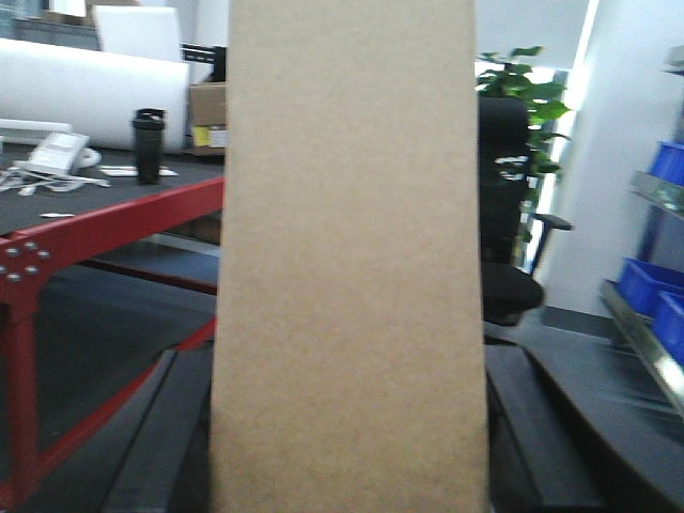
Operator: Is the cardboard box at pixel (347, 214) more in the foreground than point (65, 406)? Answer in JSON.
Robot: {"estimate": true}
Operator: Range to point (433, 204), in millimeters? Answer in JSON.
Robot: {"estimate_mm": 93}
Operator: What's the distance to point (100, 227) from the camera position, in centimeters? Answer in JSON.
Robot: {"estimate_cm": 125.2}
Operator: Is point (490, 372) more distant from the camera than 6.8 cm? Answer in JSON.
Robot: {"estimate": true}
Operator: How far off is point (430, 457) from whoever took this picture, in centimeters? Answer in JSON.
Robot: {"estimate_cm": 8.8}
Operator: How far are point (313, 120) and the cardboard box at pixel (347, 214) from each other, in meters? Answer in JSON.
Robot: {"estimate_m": 0.018}
